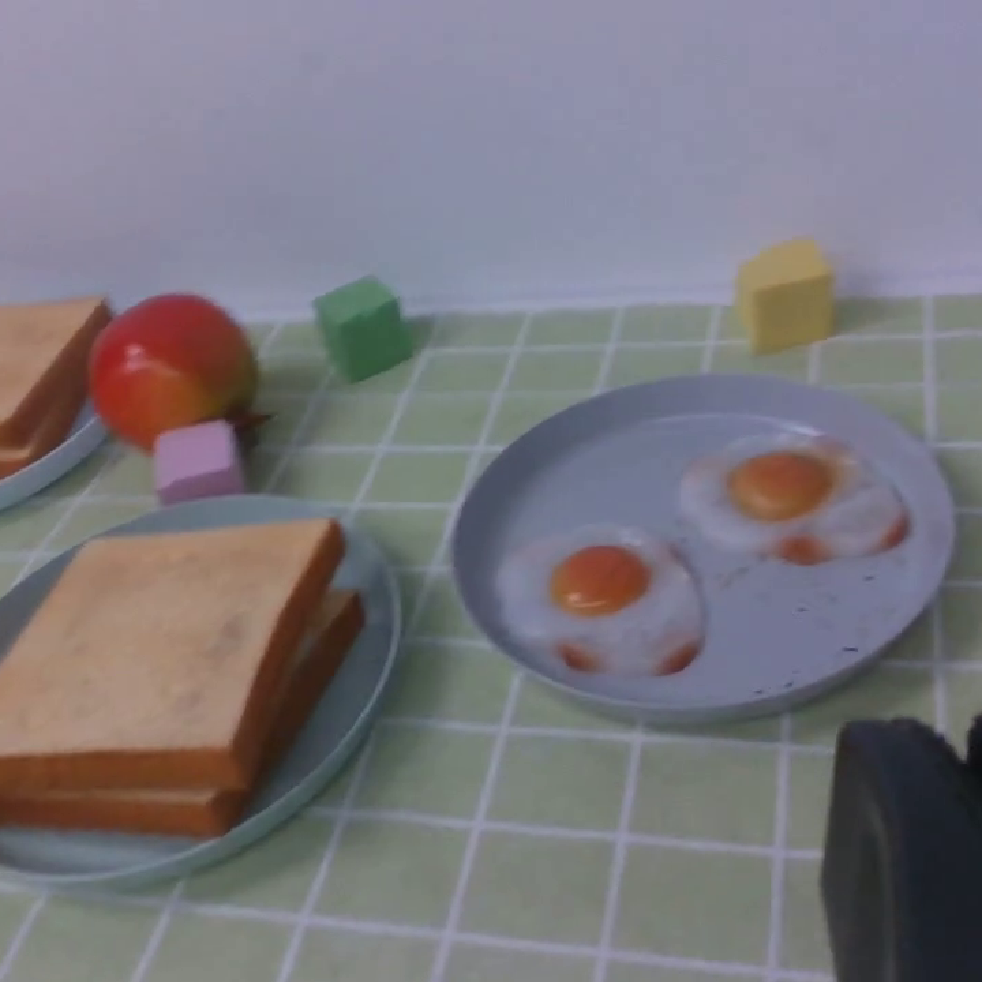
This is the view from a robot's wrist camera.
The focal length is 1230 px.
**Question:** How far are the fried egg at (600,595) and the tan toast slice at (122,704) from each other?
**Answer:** 7.0 inches

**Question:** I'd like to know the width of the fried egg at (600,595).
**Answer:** 3.0 inches

